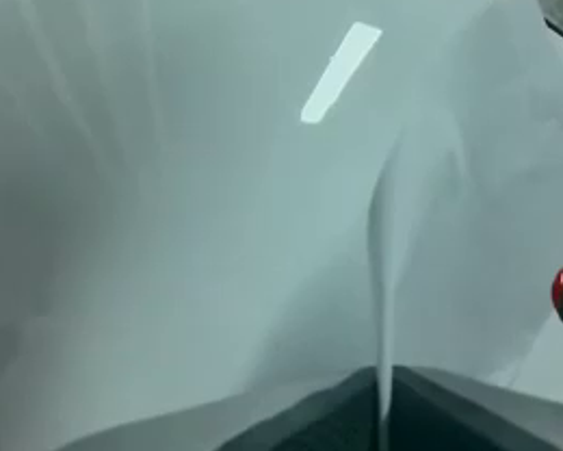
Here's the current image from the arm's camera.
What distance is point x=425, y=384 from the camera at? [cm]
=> Roughly 8.5 centimeters from the viewpoint.
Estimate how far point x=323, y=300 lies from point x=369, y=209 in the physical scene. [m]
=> About 0.069 meters apart.
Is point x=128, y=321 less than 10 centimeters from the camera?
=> No.
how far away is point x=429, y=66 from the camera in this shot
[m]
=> The depth is 0.265 meters.
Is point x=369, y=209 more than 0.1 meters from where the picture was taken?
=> Yes.
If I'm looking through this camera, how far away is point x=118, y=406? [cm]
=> It's roughly 16.5 centimeters from the lens.
